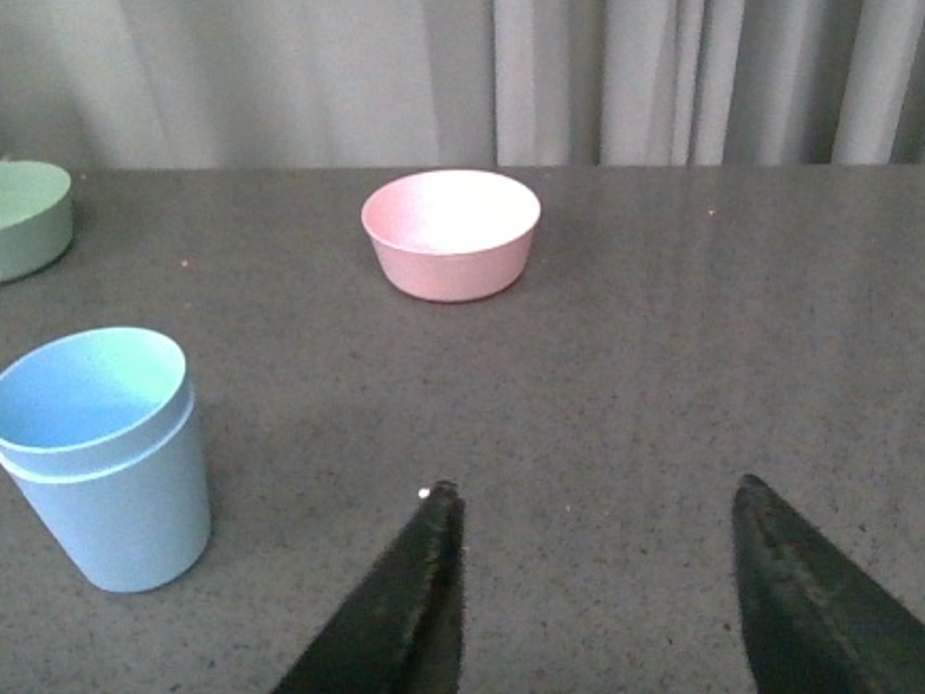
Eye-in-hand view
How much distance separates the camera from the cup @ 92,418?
From the lens, the cup @ 92,418 is about 38.0 cm away.
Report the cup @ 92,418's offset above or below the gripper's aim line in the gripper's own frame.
The TCP, moving up or down in the gripper's frame to center on the cup @ 92,418, needs to go 16.3 cm down.
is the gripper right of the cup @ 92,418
Yep.
